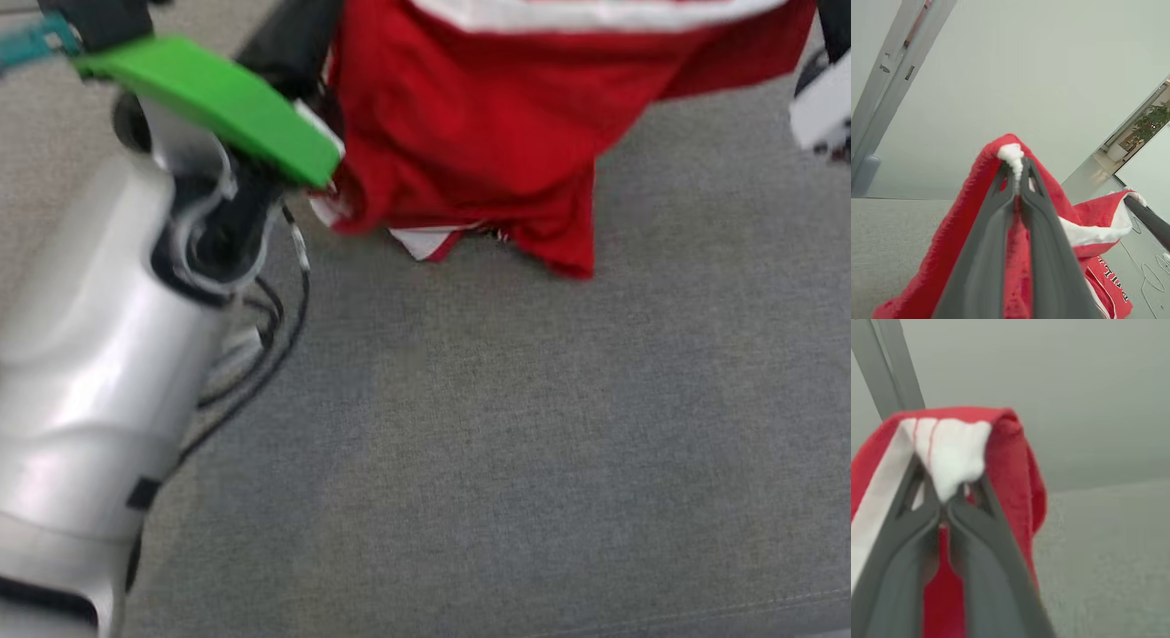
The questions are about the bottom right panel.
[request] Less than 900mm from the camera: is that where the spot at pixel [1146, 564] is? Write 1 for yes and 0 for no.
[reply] 1
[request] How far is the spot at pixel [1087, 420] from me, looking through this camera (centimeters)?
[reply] 66.2cm
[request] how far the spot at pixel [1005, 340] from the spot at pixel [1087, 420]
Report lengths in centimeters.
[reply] 18.3cm
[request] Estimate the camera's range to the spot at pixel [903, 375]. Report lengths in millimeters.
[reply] 590mm
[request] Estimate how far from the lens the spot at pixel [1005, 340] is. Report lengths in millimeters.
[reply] 559mm
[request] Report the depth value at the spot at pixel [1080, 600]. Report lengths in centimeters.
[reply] 33.0cm
